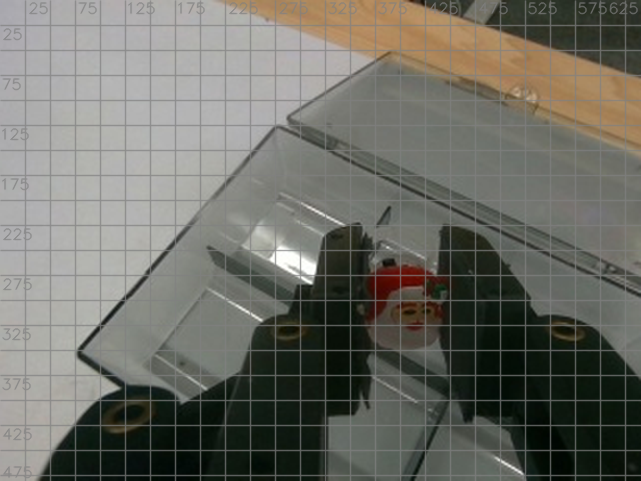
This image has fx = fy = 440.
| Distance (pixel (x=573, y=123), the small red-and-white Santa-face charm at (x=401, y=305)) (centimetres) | 23.2 |
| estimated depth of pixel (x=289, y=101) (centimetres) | 27.2 |
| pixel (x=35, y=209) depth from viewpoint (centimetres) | 24.2 |
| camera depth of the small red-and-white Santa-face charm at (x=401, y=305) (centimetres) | 8.8 |
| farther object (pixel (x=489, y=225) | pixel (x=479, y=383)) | pixel (x=489, y=225) |
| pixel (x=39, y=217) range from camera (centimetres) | 23.9 |
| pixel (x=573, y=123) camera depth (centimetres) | 25.3 |
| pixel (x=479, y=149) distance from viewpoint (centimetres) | 24.7 |
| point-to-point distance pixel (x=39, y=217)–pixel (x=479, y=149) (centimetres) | 24.3 |
